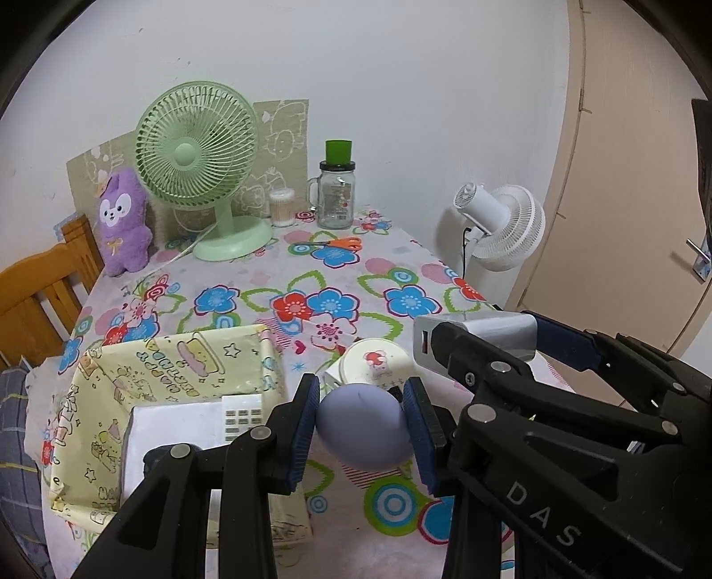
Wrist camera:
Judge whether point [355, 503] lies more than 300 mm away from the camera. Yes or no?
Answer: No.
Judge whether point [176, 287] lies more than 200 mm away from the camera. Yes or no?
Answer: Yes.
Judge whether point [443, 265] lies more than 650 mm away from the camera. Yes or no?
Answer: No.
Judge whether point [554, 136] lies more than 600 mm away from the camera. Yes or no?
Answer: Yes.
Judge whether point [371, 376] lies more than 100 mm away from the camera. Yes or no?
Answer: Yes.
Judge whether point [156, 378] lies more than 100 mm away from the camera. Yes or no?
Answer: Yes.
